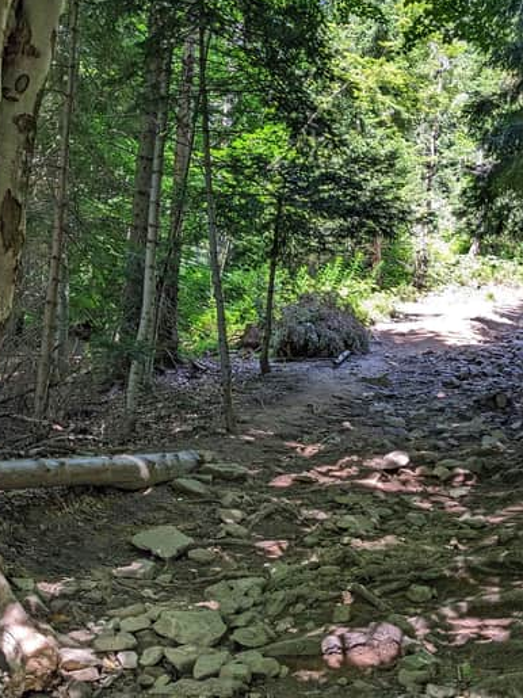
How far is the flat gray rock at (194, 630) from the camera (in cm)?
370.1
